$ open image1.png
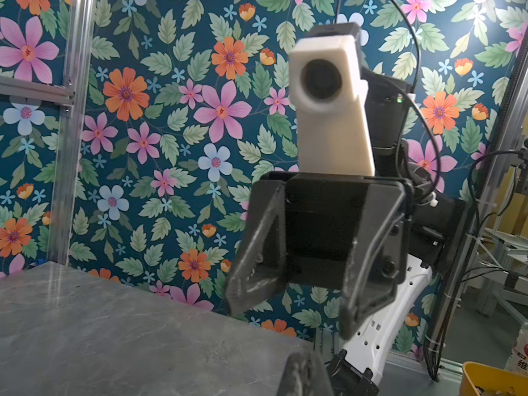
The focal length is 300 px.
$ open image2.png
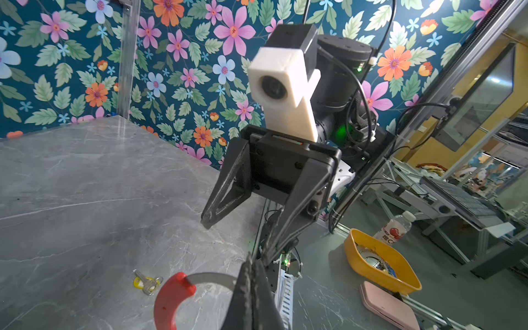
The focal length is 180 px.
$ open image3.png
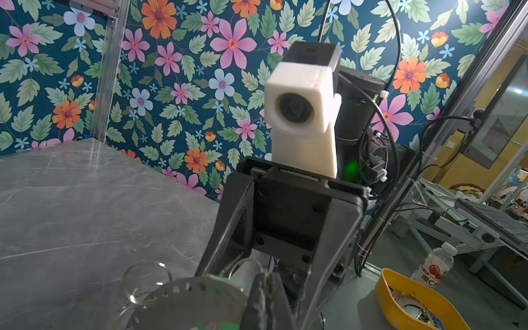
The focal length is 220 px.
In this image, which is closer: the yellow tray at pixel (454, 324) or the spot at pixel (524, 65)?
The spot at pixel (524, 65).

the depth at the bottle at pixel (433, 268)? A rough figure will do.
0.73 metres.

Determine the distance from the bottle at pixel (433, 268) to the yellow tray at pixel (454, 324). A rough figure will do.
0.14 metres.

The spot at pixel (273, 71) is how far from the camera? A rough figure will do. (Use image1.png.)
0.70 metres.

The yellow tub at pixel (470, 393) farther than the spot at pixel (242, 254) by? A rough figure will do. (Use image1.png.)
0.41 metres.

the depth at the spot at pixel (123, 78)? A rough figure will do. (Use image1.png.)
0.80 metres.

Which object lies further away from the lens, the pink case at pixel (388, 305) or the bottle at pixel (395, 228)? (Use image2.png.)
The bottle.

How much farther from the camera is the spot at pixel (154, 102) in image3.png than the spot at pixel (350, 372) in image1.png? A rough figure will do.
0.35 metres.

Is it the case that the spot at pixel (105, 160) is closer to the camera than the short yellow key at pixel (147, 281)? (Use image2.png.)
Nope.

